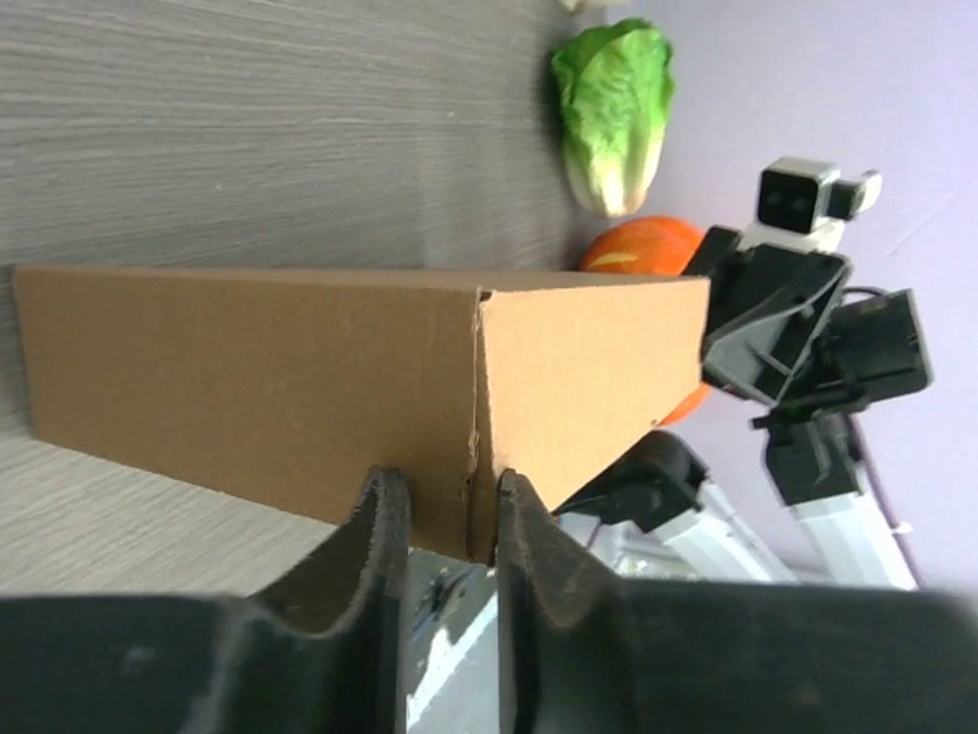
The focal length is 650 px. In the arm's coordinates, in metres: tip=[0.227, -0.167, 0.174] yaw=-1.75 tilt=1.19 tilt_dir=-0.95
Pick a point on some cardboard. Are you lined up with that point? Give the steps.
Cardboard: pixel (259, 385)
Going straight down, the gripper lands at: (54, 413)
Error right in the picture ≈ -0.010 m (measured in the arm's xy plane; from this camera angle, the point appears right of the landing spot)
Error up in the picture ≈ 0.020 m
Picture right, in the arm's axes = (cos(yaw), sin(yaw)) = (cos(-1.75), sin(-1.75)) = (-0.178, -0.984)
Picture up, in the arm's axes = (-sin(yaw), cos(yaw)) = (0.984, -0.178)
Move = error right × picture right + error up × picture up = -0.010 × (-0.178, -0.984) + 0.020 × (0.984, -0.178) = (0.021, 0.006) m
New position = tip + move = (0.227, -0.167) + (0.021, 0.006) = (0.248, -0.161) m
Distance to move = √(0.021² + 0.006²) = 0.022 m
Lined up (within 0.02 m)? 0.022 ≥ 0.02, so no
